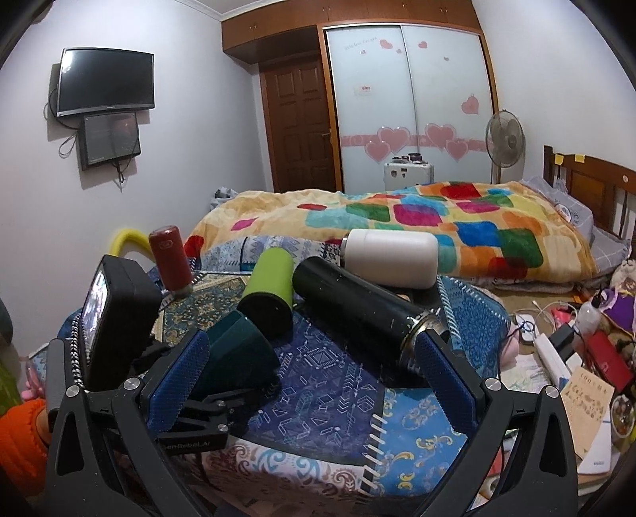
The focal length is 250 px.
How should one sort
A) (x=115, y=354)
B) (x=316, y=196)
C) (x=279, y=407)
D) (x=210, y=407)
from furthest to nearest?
(x=316, y=196) > (x=279, y=407) > (x=210, y=407) > (x=115, y=354)

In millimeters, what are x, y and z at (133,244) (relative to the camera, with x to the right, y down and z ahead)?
(-1050, -113, 1177)

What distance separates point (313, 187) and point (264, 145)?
803mm

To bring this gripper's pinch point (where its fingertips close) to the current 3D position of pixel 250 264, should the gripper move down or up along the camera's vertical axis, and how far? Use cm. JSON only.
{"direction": "up", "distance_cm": 3.6}

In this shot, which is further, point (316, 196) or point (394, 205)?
point (316, 196)

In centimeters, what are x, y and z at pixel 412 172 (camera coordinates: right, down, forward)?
(73.3, -65.6, 158.1)

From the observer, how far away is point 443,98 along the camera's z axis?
1517mm

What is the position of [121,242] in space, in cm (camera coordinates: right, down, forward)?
(-105.3, -11.7, 107.0)

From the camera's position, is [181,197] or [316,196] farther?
[181,197]

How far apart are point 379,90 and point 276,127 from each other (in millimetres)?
1361

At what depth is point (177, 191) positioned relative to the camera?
1.533m

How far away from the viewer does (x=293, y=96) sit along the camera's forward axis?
2.361 m

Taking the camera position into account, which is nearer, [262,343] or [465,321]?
[262,343]

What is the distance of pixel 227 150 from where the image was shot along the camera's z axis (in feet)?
6.896

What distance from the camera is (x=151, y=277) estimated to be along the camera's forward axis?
0.652m

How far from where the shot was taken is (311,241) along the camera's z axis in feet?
2.079

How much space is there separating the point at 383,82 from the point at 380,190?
0.998 metres

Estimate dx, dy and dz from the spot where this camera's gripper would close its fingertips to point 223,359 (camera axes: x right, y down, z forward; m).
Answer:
(-0.071, 0.040, 0.050)

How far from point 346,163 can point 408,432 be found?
2173 mm

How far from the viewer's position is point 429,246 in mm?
302

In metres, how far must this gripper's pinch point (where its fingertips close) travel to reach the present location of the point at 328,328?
0.169

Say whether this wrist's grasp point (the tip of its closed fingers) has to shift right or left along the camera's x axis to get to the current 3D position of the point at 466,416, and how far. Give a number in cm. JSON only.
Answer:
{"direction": "right", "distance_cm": 5.2}

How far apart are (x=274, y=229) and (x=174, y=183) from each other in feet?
4.225

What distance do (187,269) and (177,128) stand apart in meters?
1.636

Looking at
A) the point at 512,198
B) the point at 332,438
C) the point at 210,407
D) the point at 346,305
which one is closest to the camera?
the point at 210,407

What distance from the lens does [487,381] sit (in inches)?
2.48

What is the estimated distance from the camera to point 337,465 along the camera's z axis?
0.135 m
